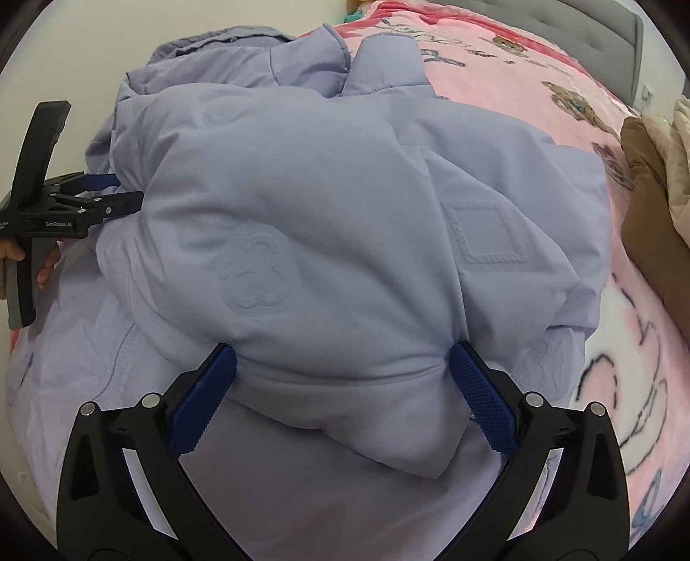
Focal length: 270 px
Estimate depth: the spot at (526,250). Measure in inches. roughly 3.6 inches
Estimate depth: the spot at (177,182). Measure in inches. roughly 3.9 inches
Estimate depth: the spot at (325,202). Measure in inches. roughly 3.6 inches
